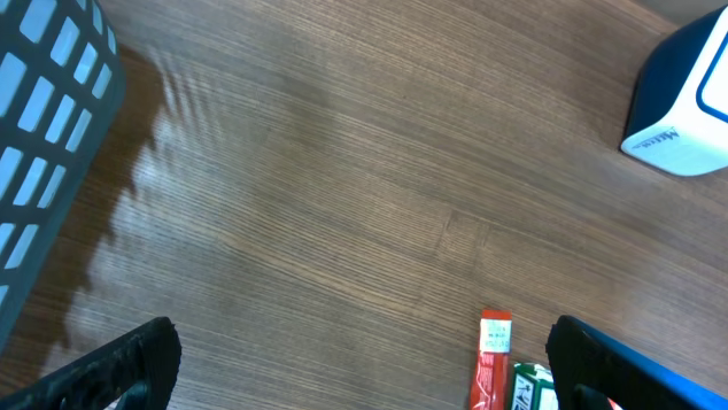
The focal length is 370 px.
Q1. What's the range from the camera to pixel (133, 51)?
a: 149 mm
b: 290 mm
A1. b

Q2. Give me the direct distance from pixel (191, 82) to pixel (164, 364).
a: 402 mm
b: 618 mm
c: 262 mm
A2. c

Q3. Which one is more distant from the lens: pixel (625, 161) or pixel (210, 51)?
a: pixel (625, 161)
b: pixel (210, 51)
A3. a

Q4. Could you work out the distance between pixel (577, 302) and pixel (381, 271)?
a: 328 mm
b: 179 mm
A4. b

